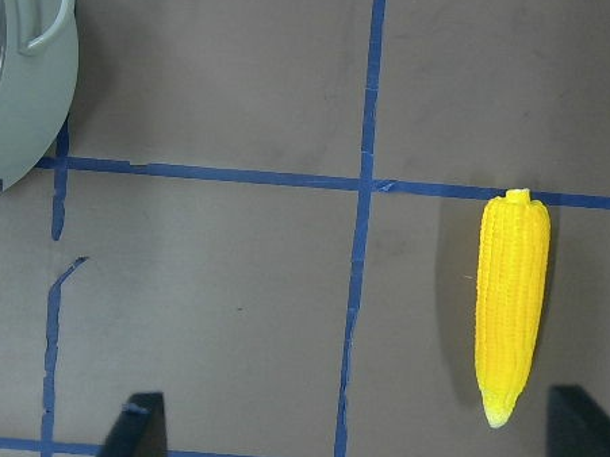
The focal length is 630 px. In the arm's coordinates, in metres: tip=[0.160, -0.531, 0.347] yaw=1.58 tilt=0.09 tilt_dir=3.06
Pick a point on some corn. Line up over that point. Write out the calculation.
Corn: at (514, 226)
Going straight down, the gripper lands at: (321, 245)
Offset right in the picture ≈ 0.139 m
Offset up in the picture ≈ 0.017 m
Picture right, in the arm's axes = (cos(yaw), sin(yaw)) = (cos(1.58), sin(1.58)) = (-0.009, 1.000)
Picture up, in the arm's axes = (-sin(yaw), cos(yaw)) = (-1.000, -0.009)
Move = offset right × picture right + offset up × picture up = 0.139 × (-0.009, 1.000) + 0.017 × (-1.000, -0.009) = (-0.018, 0.139) m
New position = tip + move = (0.160, -0.531) + (-0.018, 0.139) = (0.142, -0.392) m
Distance to move = √((-0.018)² + 0.139²) = 0.140 m
Already lined up (within 0.02 m)? 0.140 ≥ 0.02, so no
